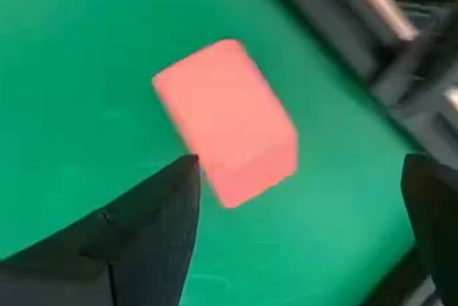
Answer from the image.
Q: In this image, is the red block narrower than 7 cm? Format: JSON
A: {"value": true}
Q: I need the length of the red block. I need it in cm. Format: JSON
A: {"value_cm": 5}
